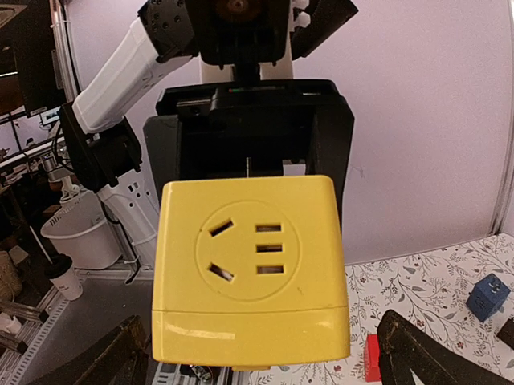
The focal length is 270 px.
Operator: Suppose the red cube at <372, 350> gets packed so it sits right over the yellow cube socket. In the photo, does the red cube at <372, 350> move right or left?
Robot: Left.
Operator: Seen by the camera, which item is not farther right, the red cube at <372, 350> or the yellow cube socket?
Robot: The yellow cube socket.
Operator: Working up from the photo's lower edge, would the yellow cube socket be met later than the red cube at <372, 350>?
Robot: Yes.
